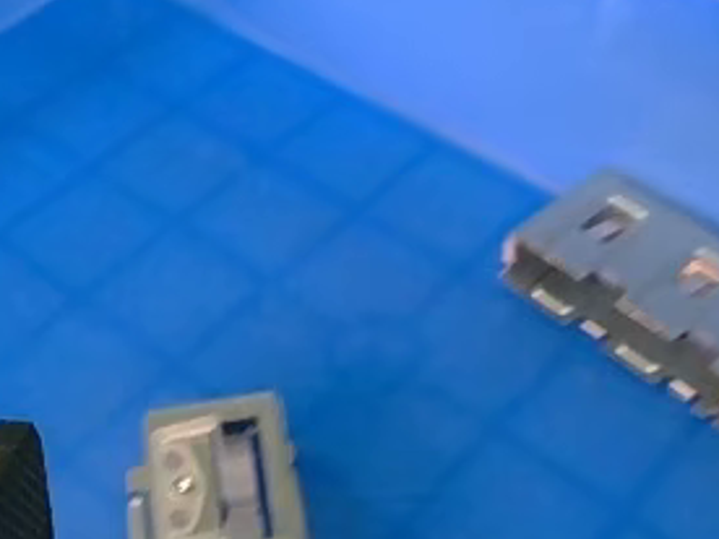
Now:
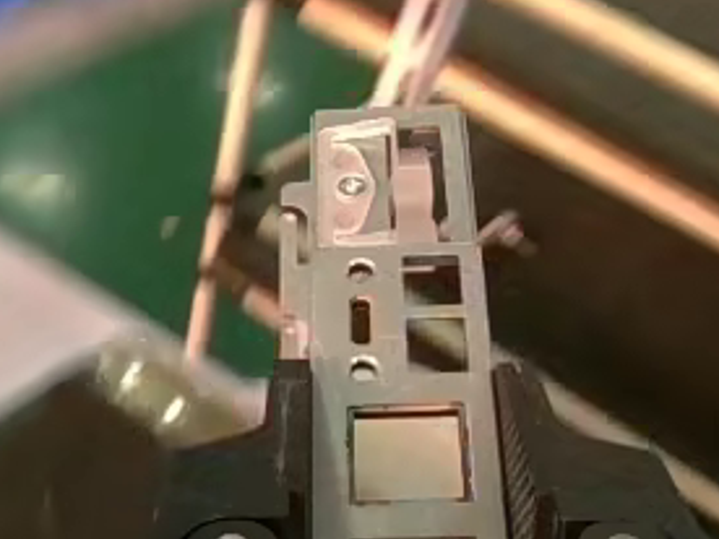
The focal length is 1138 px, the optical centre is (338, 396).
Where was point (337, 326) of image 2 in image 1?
moved
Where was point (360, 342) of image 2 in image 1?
moved
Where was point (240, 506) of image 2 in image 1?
on the gripper
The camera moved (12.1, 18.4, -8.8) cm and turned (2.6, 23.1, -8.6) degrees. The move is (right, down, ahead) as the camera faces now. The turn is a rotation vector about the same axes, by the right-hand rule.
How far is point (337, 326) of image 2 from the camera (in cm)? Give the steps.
In image 1: it moved, so can't triangulate
Depth by eye ~ 17.0 cm
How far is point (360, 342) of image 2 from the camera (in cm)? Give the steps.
In image 1: it moved, so can't triangulate
Depth by eye ~ 17.3 cm
